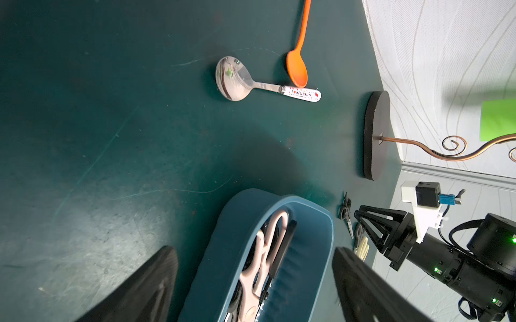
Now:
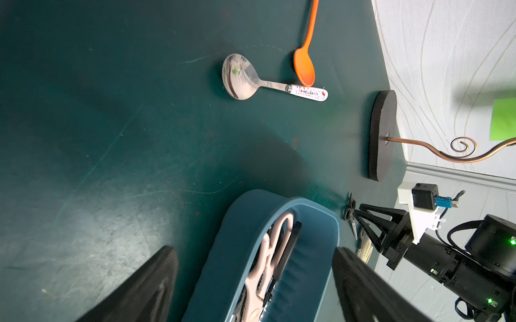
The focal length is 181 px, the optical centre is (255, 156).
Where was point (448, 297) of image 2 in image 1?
[443, 294]
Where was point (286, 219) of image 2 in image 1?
[281, 217]
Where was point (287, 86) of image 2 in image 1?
[280, 87]
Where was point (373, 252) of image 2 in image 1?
[370, 250]
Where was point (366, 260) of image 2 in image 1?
[363, 259]
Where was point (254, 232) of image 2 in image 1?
[248, 229]
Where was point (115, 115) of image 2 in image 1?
[111, 116]
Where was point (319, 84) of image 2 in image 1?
[312, 85]
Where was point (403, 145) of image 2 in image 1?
[397, 144]
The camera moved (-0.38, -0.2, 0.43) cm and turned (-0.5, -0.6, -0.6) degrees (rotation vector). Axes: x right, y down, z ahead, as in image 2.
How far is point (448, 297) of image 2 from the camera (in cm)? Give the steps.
Same point in image 1: (443, 294)
Lens distortion: small, but non-square pixels can throw off triangulation
Depth by eye ≈ 57.0 cm
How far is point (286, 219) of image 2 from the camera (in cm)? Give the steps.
Same point in image 1: (281, 217)
Lens distortion: small
Without the rotation = (281, 217) rotated by (0.5, 0.6, 0.6) degrees = (282, 216)
Parallax in x = 282 - 286 = -4 px, too small to triangulate
Depth by eye ≈ 21.6 cm
